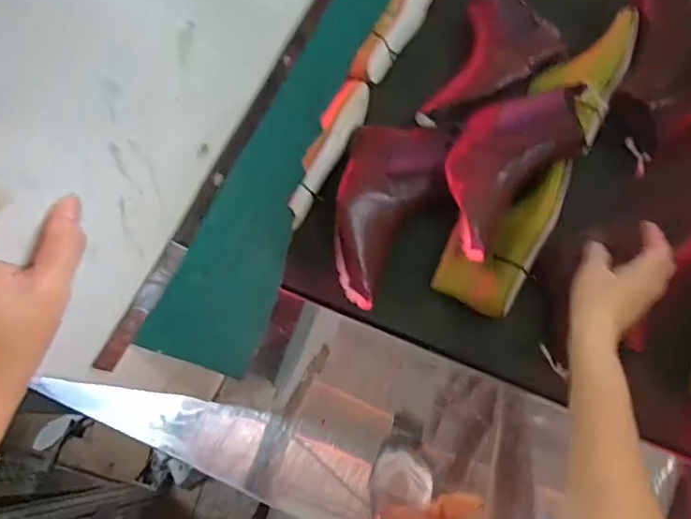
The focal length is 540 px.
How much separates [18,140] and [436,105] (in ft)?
1.88

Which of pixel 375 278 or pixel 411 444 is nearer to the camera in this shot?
pixel 375 278

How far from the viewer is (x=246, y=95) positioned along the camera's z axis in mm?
444

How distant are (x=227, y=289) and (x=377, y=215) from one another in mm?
261

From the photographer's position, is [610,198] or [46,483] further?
[46,483]

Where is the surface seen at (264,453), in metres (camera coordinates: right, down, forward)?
(-0.142, 0.345, 0.988)

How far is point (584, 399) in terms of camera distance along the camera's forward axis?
435 millimetres

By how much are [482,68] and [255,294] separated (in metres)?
0.46

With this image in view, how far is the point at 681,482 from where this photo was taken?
651 millimetres

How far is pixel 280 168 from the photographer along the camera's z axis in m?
0.55

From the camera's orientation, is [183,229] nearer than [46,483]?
Yes

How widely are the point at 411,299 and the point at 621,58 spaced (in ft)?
1.44

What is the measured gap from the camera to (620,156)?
774mm

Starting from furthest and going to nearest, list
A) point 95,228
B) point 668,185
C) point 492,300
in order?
point 668,185, point 492,300, point 95,228

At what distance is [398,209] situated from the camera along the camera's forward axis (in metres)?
0.72

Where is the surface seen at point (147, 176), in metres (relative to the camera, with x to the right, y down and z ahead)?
(-0.132, -0.056, 0.371)

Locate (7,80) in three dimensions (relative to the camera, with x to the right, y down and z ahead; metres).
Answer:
(-0.155, -0.083, 0.258)

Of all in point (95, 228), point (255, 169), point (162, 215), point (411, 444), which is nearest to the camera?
point (95, 228)

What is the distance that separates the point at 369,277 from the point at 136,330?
0.35 metres

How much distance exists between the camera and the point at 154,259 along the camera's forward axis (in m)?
0.42

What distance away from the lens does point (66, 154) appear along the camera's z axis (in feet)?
1.00

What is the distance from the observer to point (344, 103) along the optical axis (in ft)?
2.37

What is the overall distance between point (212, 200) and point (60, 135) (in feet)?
0.57
